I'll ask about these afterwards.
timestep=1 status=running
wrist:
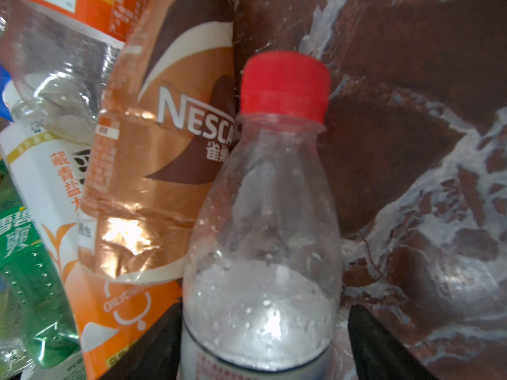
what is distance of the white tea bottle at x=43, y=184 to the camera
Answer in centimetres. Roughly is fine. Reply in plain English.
I'd say 12 centimeters.
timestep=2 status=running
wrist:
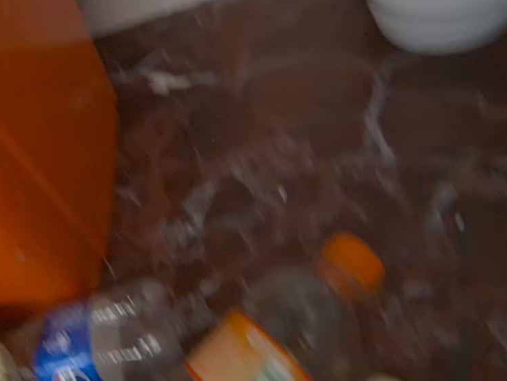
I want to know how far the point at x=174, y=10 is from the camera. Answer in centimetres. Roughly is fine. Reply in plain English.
Depth: 50 centimeters.
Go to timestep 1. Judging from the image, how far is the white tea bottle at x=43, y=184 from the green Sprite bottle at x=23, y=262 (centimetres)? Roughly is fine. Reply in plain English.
Just about 6 centimeters.
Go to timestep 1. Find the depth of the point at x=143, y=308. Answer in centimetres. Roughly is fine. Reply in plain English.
12 centimeters.
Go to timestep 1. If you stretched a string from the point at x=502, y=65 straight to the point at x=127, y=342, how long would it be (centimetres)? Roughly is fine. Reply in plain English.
~19 centimeters
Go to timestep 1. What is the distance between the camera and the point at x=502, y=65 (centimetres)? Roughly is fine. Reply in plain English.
7 centimeters or so.
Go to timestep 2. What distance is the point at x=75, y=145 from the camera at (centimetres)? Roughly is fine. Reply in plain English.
31 centimeters or so.
